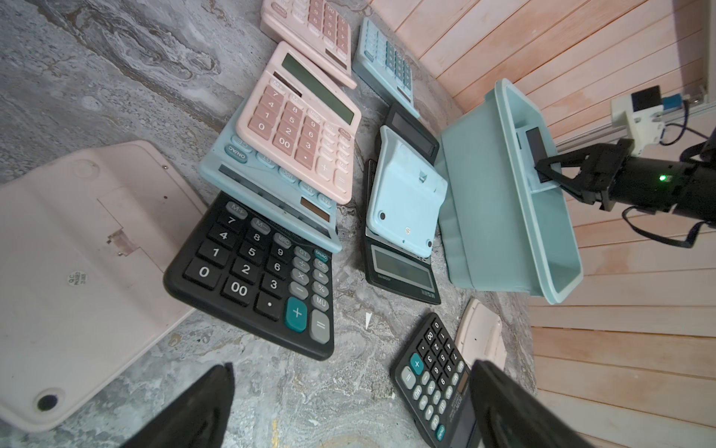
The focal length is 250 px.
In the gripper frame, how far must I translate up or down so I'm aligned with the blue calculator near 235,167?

up 41 millimetres

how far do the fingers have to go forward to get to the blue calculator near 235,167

128 millimetres

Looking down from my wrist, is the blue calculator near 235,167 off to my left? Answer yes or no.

yes

